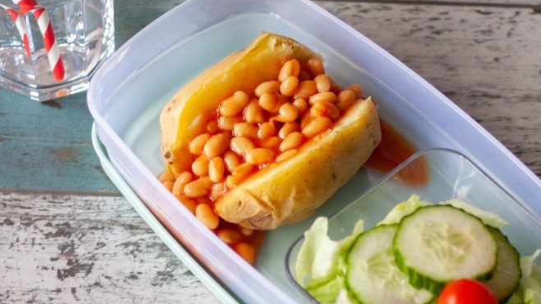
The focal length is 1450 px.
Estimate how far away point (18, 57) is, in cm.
78.9
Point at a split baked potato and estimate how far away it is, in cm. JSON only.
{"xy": [273, 178], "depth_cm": 69.1}
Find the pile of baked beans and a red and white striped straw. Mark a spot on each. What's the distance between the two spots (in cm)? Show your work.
Pile of baked beans: at (257, 140), depth ≈ 71.6 cm
Red and white striped straw: at (39, 15), depth ≈ 75.3 cm
Offset across the image ≈ 13.2 cm
Depth offset = 75.3 - 71.6 = 3.7 cm
Distance = sqrt(offset across the image^2 + depth offset^2) = sqrt(13.2^2 + 3.7^2) = 13.7 cm
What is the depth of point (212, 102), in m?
0.73
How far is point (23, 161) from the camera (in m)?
0.76
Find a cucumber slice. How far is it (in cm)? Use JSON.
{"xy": [444, 247], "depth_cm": 65.2}
